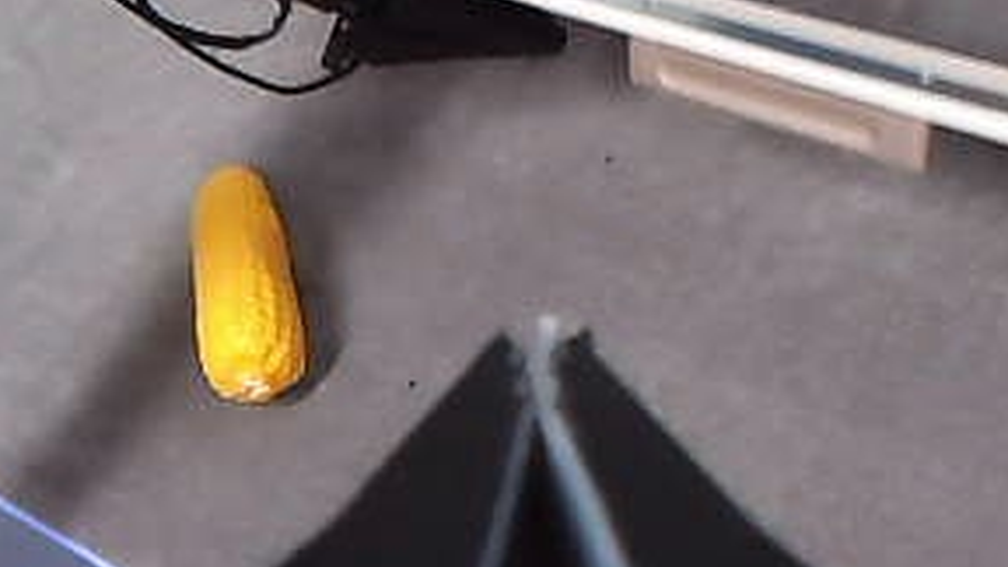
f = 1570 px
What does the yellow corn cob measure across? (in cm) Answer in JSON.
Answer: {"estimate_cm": 4.3}
